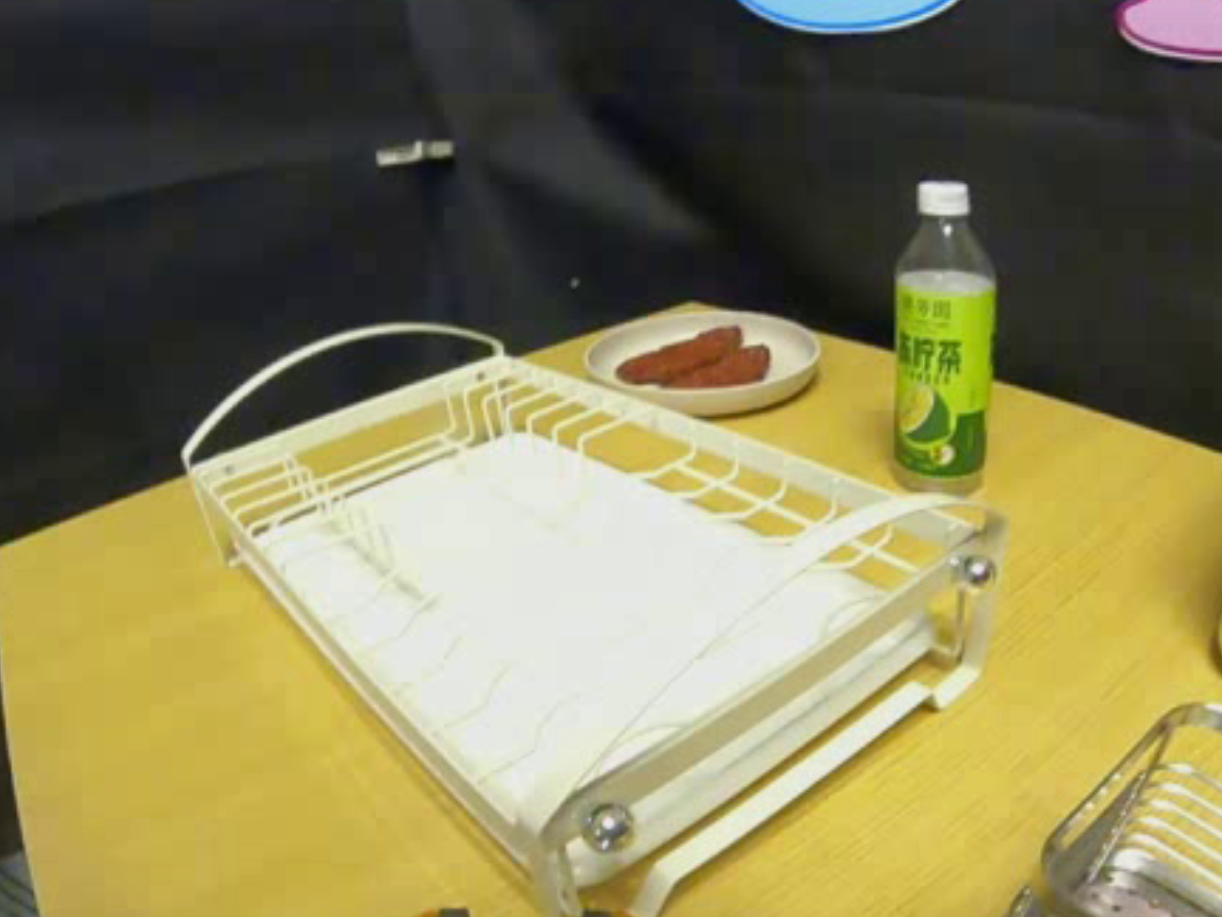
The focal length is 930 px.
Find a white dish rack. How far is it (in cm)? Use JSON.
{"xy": [618, 604], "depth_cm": 47.3}
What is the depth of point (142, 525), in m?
0.694
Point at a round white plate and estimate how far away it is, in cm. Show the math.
Location: (668, 329)
Opposite edges: (586, 363), (816, 363)
Apparent size = 816 - 586 = 230 px
Physical size ≈ 19.7 cm
Distance = focal length · physical size / apparent size = 930 · 19.7 / 230 = 79.7 cm
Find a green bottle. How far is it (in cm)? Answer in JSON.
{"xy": [946, 287], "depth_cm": 46.9}
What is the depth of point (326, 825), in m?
0.382
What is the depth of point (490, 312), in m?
1.223
